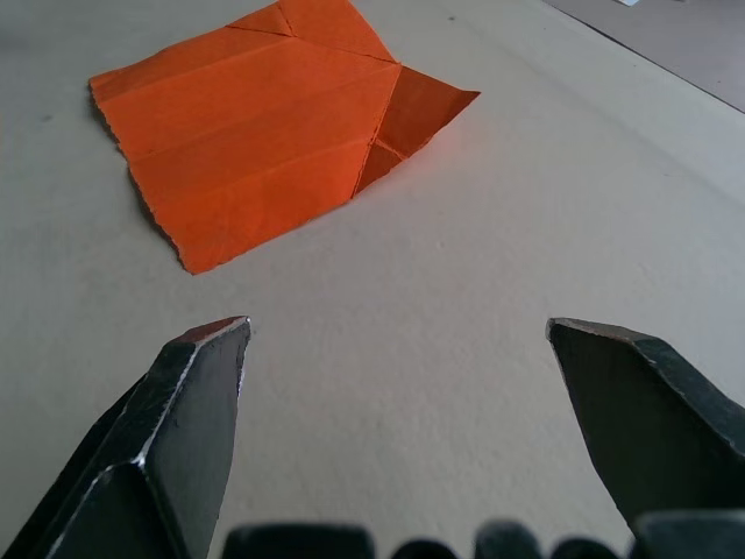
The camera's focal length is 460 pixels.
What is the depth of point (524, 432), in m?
0.150
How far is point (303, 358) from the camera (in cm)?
15.6
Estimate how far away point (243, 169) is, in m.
0.198
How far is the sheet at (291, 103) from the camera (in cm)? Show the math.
Actual size ≈ 14.4 cm
Opposite edges: (134, 182), (390, 54)
Apparent size = sqrt((390 - 134)^2 + (182 - 54)^2) = 286 px
Depth = focal length * actual size / apparent size = 460 * 14.4 / 286 = 23.2 cm
